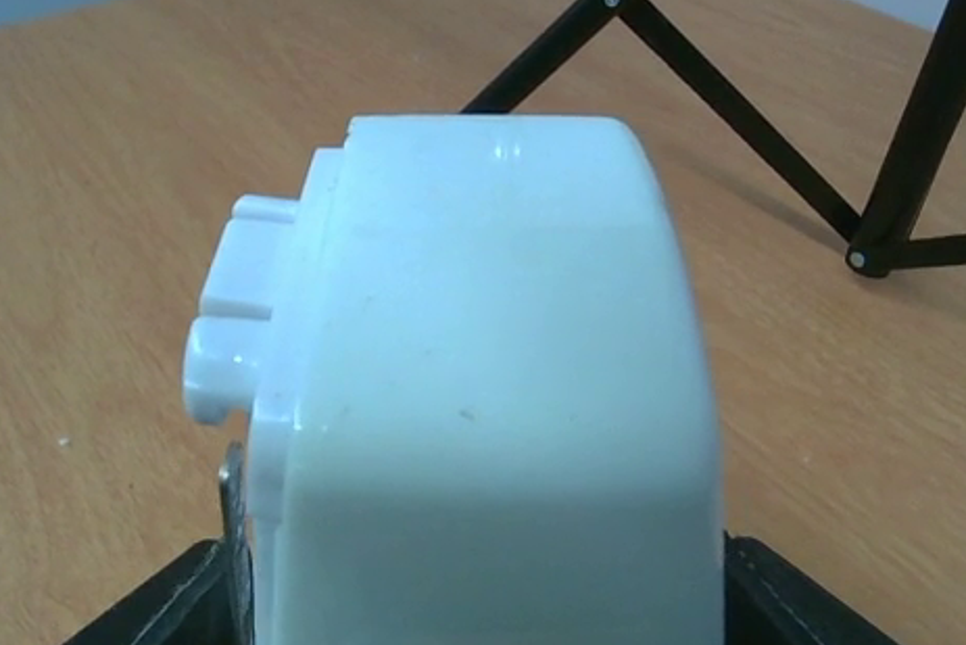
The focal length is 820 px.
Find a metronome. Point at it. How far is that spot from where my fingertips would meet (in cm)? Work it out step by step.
Where the fingertips would meet: pixel (477, 585), depth ≈ 9.5 cm
Metronome: pixel (478, 426), depth ≈ 6.2 cm
Forward = object depth - fingertip depth = 6.2 - 9.5 = -3.3 cm
Right of the fingertips ≈ 0.0 cm
Down from the fingertips ≈ -2.4 cm
Total distance = √(forward² + right² + down²) = √((-3.3)² + 0.0² + (-2.4)²) = 4.1 cm
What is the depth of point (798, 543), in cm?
25.9
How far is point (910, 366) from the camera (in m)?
0.318
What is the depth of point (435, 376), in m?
0.065
